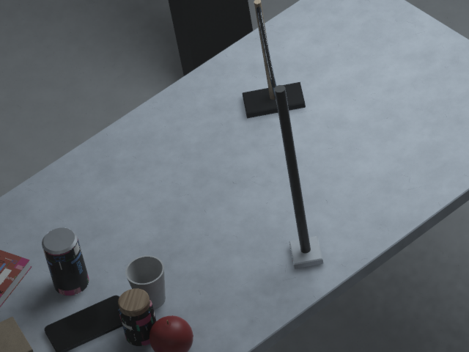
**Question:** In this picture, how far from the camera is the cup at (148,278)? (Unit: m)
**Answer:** ~3.60 meters

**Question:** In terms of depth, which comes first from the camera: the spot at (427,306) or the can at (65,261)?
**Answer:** The can at (65,261)

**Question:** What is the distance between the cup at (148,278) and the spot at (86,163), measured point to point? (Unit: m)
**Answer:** ~0.38 meters

